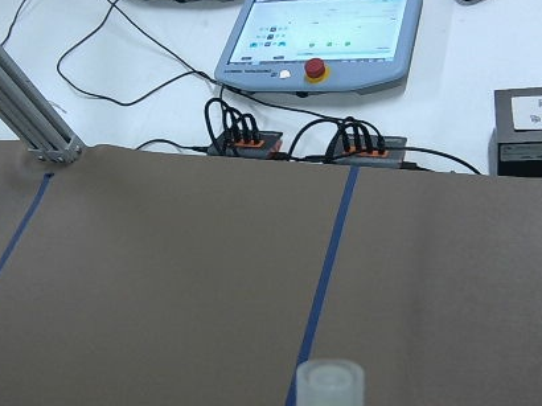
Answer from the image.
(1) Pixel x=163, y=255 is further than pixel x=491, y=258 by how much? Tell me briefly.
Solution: That's about 117 millimeters.
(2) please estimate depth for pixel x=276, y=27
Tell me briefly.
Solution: Approximately 975 millimeters.
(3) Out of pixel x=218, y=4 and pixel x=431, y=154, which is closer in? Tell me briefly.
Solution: Pixel x=431, y=154 is nearer.
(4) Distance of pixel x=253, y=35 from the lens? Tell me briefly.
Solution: Somewhere near 982 millimeters.
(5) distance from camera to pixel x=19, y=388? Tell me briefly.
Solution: Estimated at 647 millimeters.
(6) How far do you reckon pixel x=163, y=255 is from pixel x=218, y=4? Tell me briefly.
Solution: Just about 608 millimeters.
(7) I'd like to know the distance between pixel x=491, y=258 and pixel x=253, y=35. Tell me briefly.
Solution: Somewhere around 575 millimeters.
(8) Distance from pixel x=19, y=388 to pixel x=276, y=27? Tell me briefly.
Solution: Approximately 640 millimeters.
